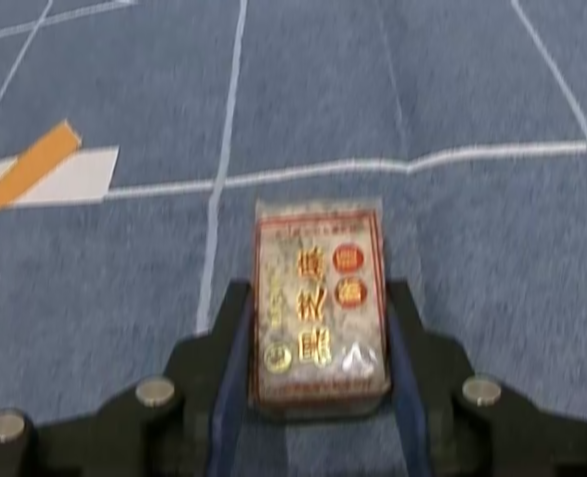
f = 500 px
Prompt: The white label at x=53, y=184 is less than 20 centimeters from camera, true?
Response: Yes.

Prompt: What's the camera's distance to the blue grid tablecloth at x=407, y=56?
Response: 17.8 centimeters.

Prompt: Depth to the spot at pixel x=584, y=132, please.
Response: 14.8 centimeters.

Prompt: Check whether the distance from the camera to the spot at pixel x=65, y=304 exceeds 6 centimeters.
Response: Yes.

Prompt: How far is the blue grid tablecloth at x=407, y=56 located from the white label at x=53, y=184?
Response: 14.3 centimeters.

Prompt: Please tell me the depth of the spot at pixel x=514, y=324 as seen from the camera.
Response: 12.2 centimeters.

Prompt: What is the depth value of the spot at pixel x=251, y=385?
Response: 10.5 centimeters.

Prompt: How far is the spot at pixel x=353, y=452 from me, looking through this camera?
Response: 11.4 centimeters.

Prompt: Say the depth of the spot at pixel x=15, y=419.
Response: 7.0 centimeters.

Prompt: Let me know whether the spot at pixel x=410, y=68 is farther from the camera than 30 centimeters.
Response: No.

